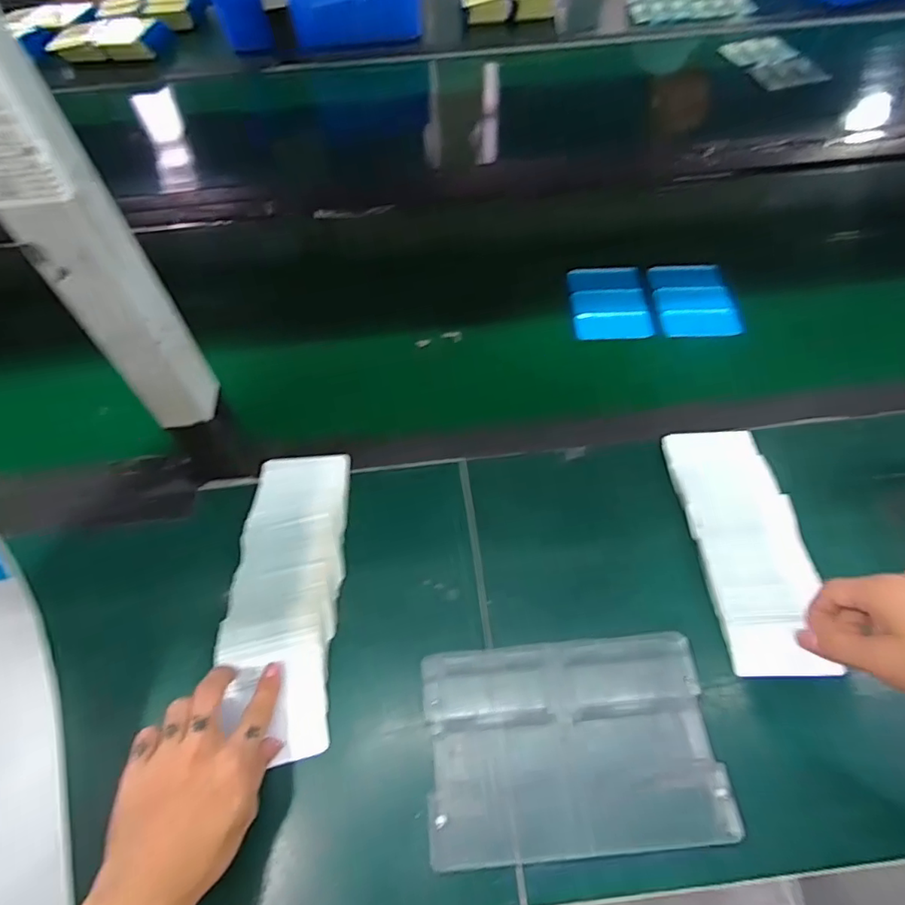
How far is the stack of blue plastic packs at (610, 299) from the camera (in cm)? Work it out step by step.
Opposite edges: (570, 305), (648, 305)
Real span ~ 9.3 cm
Span in the image = 648 - 570 = 78 px
Focal length ~ 550 px
Distance = focal length * real span / span in the image = 550 * 9.3 / 78 = 65.6 cm
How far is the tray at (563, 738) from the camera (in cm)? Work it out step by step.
Opposite edges: (428, 801), (726, 772)
Real span ~ 21.7 cm
Span in the image = sqrt((726 - 428)**2 + (801 - 772)**2) = 299 px
Distance = focal length * real span / span in the image = 550 * 21.7 / 299 = 39.9 cm
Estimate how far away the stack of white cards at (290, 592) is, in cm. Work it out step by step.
Opposite edges: (298, 457), (270, 766)
Real span ~ 26.4 cm
Span in the image = sqrt((298 - 270)**2 + (766 - 457)**2) = 310 px
Distance = focal length * real span / span in the image = 550 * 26.4 / 310 = 46.8 cm
